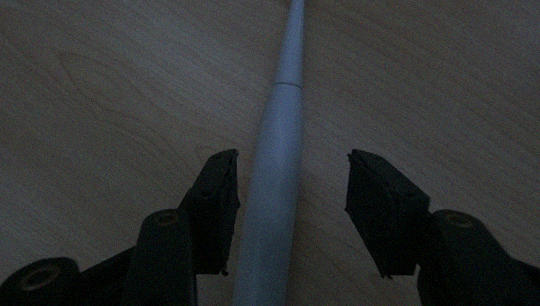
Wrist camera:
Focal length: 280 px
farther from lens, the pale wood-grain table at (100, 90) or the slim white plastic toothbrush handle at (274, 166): pale wood-grain table
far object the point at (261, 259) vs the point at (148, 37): point at (148, 37)
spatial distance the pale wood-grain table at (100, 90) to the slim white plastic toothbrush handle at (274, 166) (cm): 11.0
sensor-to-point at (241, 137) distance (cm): 15.4
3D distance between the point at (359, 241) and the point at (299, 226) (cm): 3.3
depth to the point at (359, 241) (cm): 14.8
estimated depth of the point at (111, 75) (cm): 15.8
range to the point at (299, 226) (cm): 14.9
